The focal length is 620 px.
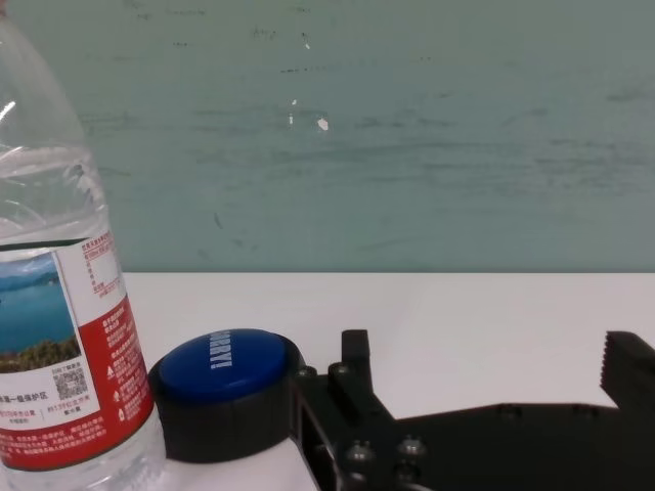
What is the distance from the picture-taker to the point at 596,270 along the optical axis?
1.530 feet

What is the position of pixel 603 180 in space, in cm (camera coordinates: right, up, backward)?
(18.9, 5.2, -44.3)

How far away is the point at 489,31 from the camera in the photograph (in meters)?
0.430

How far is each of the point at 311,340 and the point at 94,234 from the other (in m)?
0.200

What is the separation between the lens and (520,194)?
462 mm

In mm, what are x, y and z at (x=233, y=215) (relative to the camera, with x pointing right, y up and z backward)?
(-89, 33, -533)

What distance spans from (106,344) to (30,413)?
3.6cm

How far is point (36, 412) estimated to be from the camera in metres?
0.230

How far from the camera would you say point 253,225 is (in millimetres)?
531

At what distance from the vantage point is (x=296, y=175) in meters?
0.505

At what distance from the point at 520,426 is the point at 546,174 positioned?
0.367m

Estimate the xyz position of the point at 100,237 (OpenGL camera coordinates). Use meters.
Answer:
(-0.090, 0.006, -0.239)

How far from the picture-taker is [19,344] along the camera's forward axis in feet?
0.727

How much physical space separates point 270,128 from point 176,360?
23.8 cm

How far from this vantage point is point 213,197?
0.532 meters

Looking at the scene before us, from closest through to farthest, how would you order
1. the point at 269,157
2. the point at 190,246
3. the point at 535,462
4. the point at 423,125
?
the point at 535,462
the point at 423,125
the point at 269,157
the point at 190,246

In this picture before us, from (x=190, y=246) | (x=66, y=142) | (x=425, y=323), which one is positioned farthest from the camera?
(x=190, y=246)

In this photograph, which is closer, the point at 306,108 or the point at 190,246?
the point at 306,108

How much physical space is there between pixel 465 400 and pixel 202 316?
22.1cm

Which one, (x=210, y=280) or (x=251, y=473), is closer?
(x=251, y=473)

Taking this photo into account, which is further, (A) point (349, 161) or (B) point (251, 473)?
(A) point (349, 161)

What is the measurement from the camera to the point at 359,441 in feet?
0.358

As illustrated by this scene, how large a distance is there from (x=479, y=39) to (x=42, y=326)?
0.341 meters
